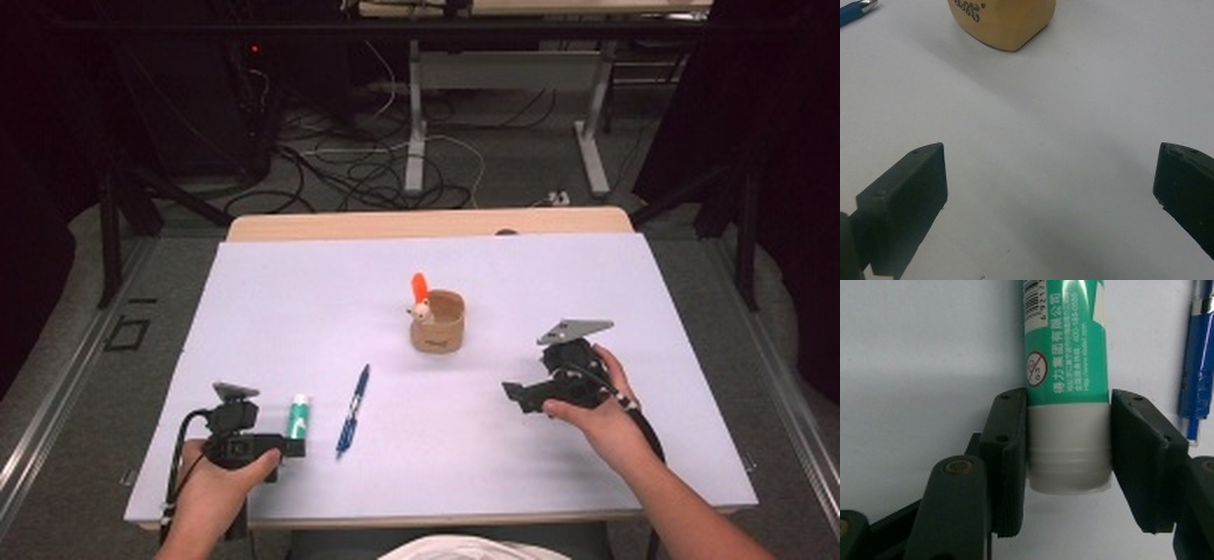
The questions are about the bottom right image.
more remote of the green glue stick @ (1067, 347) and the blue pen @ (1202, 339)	the blue pen
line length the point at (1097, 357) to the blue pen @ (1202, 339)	2.7 inches
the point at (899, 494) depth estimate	3.9 inches
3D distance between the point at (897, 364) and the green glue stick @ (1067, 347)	2.0 inches
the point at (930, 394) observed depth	4.0 inches
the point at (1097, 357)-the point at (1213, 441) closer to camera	the point at (1097, 357)
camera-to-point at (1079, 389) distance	3.5 inches
